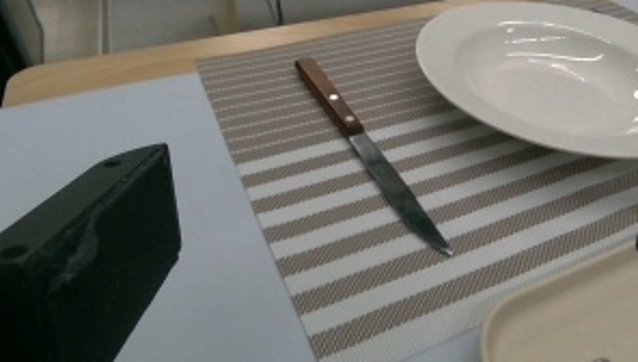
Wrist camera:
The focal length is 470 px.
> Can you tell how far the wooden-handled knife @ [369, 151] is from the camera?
~29.7 cm
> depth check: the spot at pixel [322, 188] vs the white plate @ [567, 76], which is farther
the white plate @ [567, 76]
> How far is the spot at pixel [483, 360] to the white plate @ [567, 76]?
~27.1 cm
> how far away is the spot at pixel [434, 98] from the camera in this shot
~34.9 cm
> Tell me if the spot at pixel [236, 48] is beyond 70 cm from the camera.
no
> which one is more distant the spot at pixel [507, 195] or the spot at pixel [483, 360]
the spot at pixel [507, 195]
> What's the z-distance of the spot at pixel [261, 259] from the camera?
~24.5 cm
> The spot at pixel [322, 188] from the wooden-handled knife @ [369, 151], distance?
~4.2 cm
